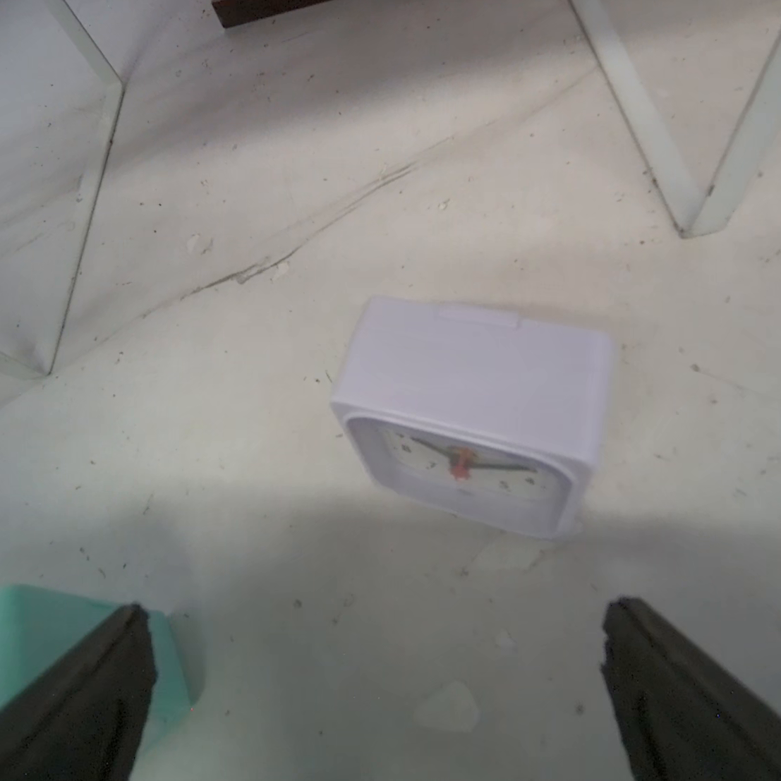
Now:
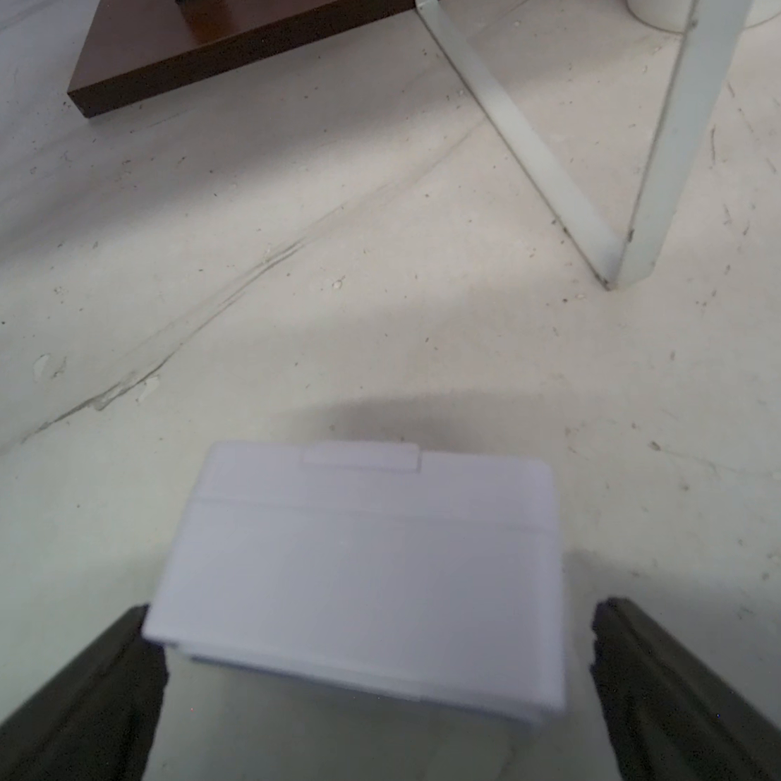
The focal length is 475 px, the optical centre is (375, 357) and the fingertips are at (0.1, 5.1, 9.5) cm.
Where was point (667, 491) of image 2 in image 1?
[698, 402]
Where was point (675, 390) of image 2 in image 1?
[723, 326]
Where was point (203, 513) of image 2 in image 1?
[366, 339]
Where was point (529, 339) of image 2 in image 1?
[604, 271]
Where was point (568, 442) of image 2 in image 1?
[622, 355]
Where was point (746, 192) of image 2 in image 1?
out of view
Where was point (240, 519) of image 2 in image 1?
[392, 344]
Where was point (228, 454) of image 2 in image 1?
[383, 305]
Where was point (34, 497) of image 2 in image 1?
[192, 341]
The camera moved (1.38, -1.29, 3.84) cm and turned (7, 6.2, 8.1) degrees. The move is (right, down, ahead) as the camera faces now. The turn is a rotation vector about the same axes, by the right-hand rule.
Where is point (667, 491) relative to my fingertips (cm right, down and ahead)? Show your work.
Same point in image 1: (698, 402)
Lens distortion: small
With the camera's turn undone = (698, 402) rotated by (-7, -6.2, -8.1) degrees = (638, 416)
Parallax in y = 416 - 491 = -75 px
Pixels from centre = 416 - 357 = 59 px
Depth = (focal length * move down - pixels from centre * move ahead) / parallax = (475 * (-1.29) - 59 * 3.84) / (-75) = (-612.75 - 226.56) / (-75) = -839.31 / (-75) = 11.2 cm
Right of the camera ≈ 6.9 cm
Down from the camera ≈ 3.0 cm
From the fingertips = (right, down, depth) - fingertips = (6.9, 3.0, 11.2) - (0.1, 5.1, 9.5) = (6.8, -2.1, 1.7) cm
Between the fingers? no
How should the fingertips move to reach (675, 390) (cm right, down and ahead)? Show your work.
Same point in image 1: (723, 326)
Lens distortion: small, but non-square pixels can throw off triangulation
Estimated depth ≈ 13.2 cm
Right of the camera = (x - centre x) * depth / focal length = (675 - 375) * 13.2 / 475 = 8.3 cm
Down from the camera = (y - centre y) * depth / focal length = (390 - 357) * 13.2 / 475 = 0.9 cm
From the fingertips = (right, down, depth) - fingertips = (8.3, 0.9, 13.2) - (0.1, 5.1, 9.5) = (8.2, -4.2, 3.7) cm
Between the fingers? no
